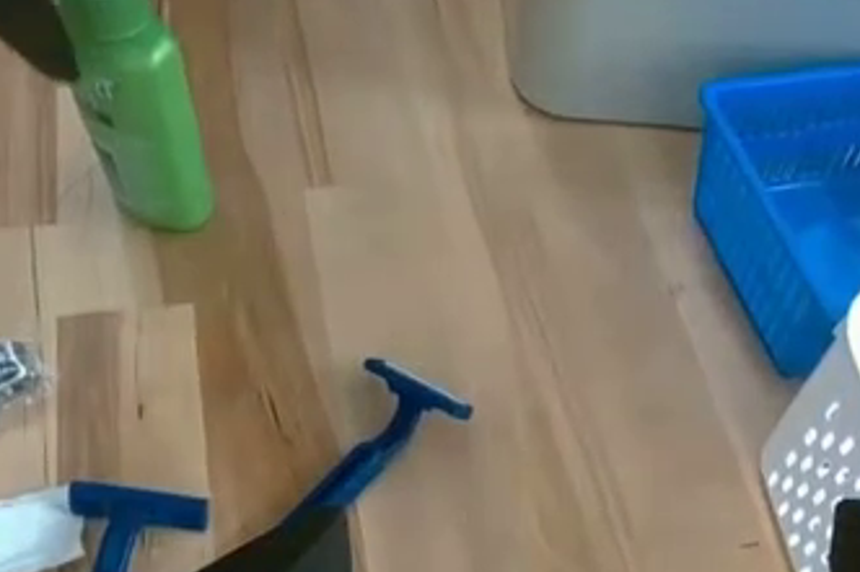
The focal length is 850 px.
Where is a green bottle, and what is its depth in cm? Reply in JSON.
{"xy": [133, 94], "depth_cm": 25.0}
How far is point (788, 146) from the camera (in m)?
0.35
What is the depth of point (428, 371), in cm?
29.9
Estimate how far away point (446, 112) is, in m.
0.36
